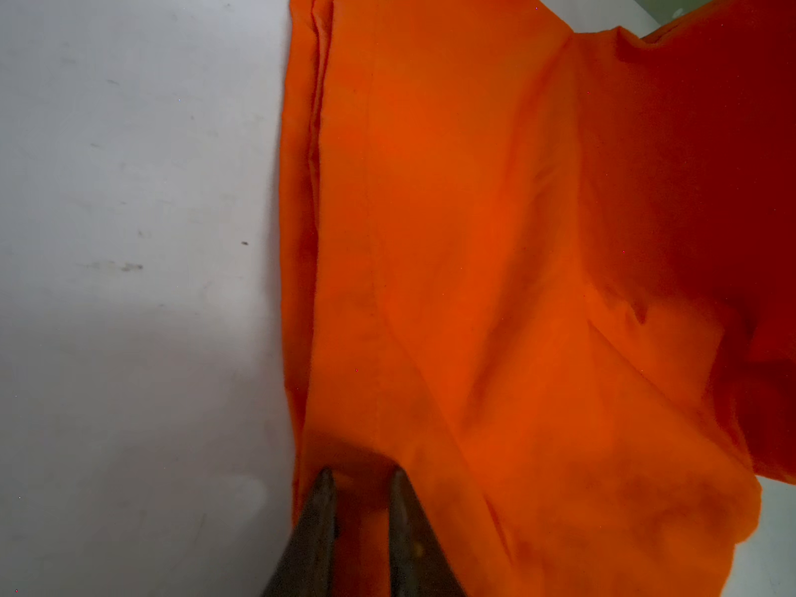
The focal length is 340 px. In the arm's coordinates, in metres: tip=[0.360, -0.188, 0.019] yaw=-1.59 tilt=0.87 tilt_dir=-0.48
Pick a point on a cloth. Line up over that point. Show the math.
Cloth: at (559, 206)
Spot straight below the gripper: (357, 485)
Error right in the picture ≈ 0.103 m
Error up in the picture ≈ 0.104 m
Picture right, in the arm's axes = (cos(yaw), sin(yaw)) = (cos(-1.59), sin(-1.59)) = (-0.019, -1.000)
Picture up, in the arm's axes = (-sin(yaw), cos(yaw)) = (1.000, -0.019)
Move = error right · picture right + error up · picture up = 0.103 · (-0.019, -1.000) + 0.104 · (1.000, -0.019) = (0.102, -0.105) m
Target = tip + move = (0.360, -0.188) + (0.102, -0.105) = (0.462, -0.293) m
Length of the move = √(0.102² + (-0.105)²) = 0.146 m
Already lined up (within 0.02 m)? 0.146 ≥ 0.02, so no
